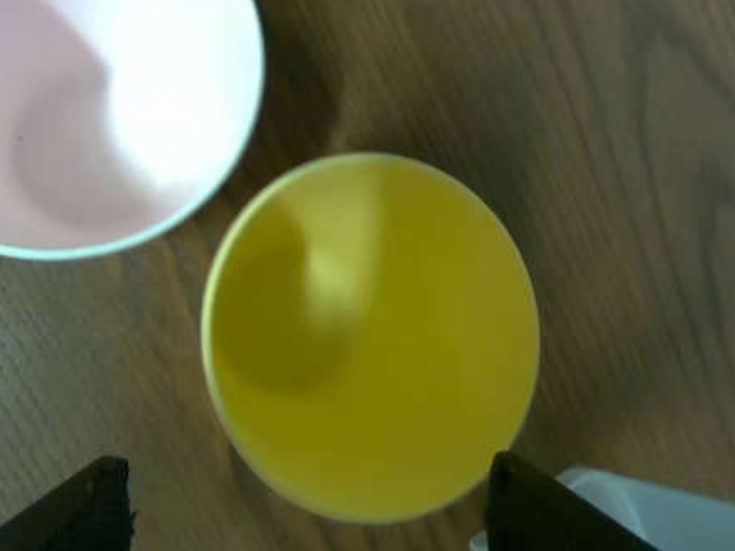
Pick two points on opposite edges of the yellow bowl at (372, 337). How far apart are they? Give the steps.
Actual span ≈ 8.0 cm
Opposite edges: (370, 154), (370, 521)
Apparent span = 521 − 154 = 367 px
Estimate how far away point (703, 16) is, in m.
0.25
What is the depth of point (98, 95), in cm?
17.4
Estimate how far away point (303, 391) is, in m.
0.20
